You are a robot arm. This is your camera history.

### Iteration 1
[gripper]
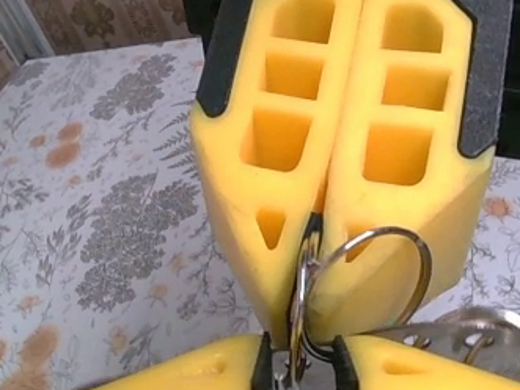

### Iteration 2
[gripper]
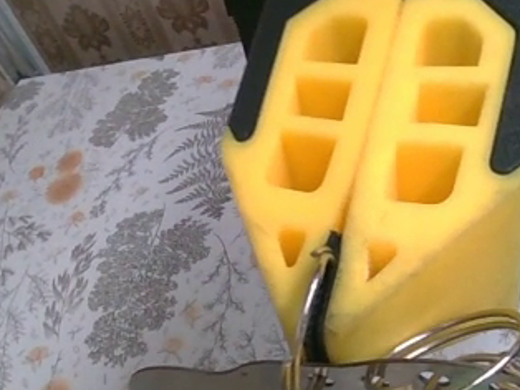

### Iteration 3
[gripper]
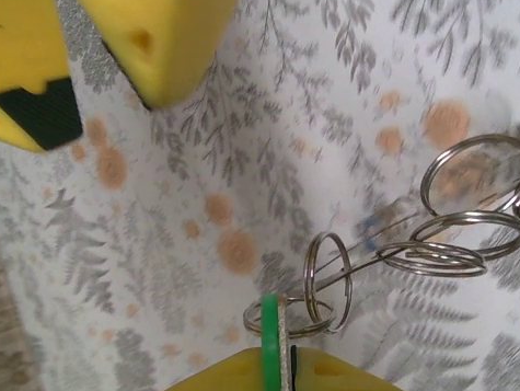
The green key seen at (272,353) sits 73mm from the camera.
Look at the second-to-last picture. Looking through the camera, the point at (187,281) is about 504mm away.
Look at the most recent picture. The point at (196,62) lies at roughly 87mm from the camera.
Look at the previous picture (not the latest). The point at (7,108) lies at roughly 796mm from the camera.
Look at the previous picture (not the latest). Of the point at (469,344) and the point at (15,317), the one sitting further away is the point at (15,317).
